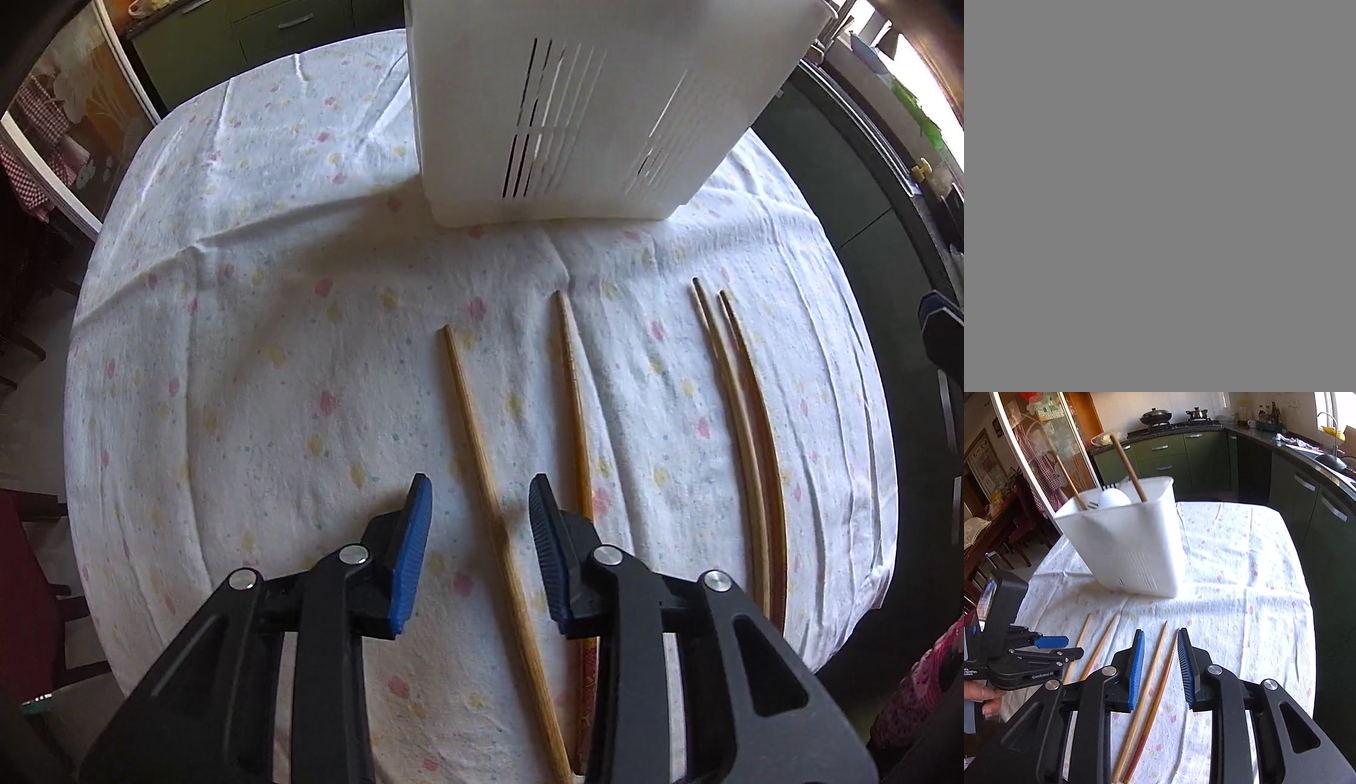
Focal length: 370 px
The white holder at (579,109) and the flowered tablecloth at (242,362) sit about 16 cm from each other.
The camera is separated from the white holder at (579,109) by 9 cm.
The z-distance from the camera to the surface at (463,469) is 13 cm.
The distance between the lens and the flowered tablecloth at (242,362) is 13 cm.
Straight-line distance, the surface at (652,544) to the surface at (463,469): 8 cm.
